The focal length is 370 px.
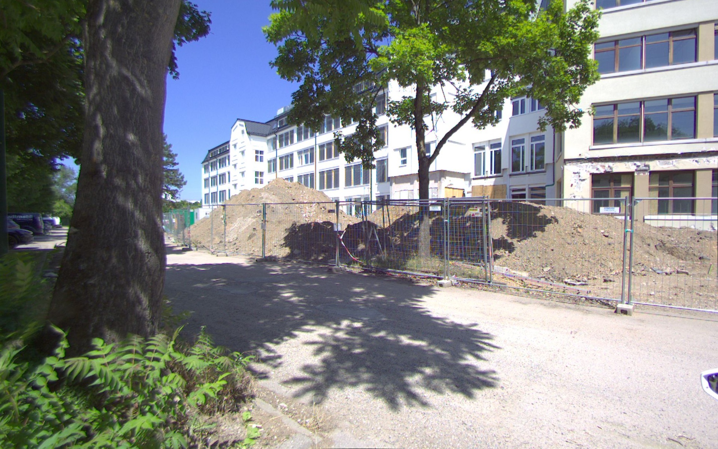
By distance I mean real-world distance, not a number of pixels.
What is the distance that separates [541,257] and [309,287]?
24.9 feet

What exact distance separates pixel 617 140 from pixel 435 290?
70.5 ft

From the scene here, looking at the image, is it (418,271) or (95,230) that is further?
(418,271)

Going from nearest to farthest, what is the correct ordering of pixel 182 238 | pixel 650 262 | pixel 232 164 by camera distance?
pixel 650 262 → pixel 182 238 → pixel 232 164

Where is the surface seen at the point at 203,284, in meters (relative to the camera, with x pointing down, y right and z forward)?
(1.22, -3.54, 8.22)

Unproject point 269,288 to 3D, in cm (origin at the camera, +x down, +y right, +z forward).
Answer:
(126, -197, 782)

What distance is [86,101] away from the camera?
2246 mm

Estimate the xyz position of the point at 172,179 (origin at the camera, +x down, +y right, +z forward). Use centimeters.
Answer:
(-758, -3089, 6008)

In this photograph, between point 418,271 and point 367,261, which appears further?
point 367,261

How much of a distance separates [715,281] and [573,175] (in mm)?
16185

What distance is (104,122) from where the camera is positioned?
2.26 metres

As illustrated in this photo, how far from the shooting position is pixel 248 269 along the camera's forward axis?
34.1ft

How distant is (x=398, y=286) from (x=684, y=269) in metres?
9.90

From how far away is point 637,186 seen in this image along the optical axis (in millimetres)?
22316

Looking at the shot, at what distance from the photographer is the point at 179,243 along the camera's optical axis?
19866 mm

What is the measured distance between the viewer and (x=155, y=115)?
2.49m

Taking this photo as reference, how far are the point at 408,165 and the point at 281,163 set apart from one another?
34.6 m

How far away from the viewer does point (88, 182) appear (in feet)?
7.22

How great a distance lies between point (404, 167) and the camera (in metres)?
37.1

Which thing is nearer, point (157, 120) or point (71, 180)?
point (71, 180)

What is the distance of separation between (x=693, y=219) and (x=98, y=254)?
28.2 meters

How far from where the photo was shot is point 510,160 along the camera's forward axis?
39545 millimetres

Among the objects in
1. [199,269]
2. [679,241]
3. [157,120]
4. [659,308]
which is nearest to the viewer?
[157,120]
